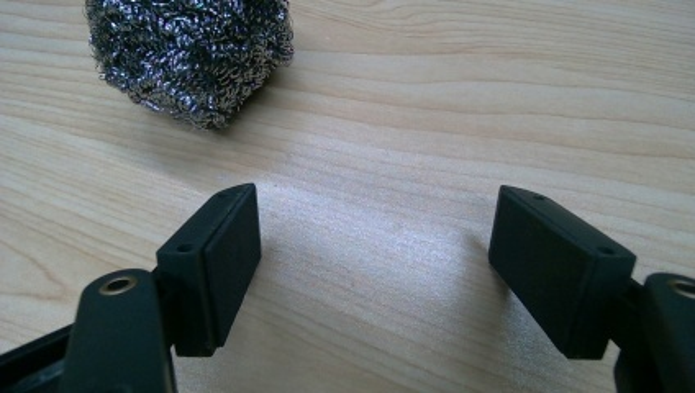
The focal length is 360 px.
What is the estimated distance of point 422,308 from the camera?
97mm

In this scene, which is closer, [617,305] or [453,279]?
[617,305]

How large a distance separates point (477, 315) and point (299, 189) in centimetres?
6.4

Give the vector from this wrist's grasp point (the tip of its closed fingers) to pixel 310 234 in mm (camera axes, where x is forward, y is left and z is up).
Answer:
(-5, 20, -5)

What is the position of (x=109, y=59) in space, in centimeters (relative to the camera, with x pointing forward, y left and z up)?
(9.9, 6.6, 3.8)

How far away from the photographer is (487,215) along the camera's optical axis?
111mm

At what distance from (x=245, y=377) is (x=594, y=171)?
0.412 ft

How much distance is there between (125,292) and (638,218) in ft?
0.456

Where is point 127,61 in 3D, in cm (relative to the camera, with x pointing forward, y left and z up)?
(9.8, 6.1, 3.7)

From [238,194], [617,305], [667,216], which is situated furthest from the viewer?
[667,216]

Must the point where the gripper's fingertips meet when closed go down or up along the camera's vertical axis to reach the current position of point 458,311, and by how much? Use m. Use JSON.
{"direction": "down", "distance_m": 0.025}

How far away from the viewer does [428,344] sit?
0.305 feet

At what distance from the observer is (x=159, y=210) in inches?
4.36

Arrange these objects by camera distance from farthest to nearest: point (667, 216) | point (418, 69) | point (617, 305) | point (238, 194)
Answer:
point (418, 69) → point (667, 216) → point (238, 194) → point (617, 305)

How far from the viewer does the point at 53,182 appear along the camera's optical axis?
115 mm

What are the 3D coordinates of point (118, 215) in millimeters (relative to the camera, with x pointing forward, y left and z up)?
(110, 71, -6)

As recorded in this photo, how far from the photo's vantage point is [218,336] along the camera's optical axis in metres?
0.066

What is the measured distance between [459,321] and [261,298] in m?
0.054

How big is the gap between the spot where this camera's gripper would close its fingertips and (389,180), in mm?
13

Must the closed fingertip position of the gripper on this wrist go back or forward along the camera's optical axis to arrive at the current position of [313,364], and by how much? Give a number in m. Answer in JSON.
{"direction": "back", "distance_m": 0.022}

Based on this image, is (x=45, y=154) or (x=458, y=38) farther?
(x=458, y=38)

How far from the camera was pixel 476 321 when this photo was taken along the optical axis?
3.77 inches

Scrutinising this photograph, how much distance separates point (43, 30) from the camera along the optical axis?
15.1 cm

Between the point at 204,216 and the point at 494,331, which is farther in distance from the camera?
the point at 494,331

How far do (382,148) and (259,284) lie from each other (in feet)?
0.196

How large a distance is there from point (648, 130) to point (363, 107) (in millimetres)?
104

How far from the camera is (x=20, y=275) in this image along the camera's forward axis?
10.1cm
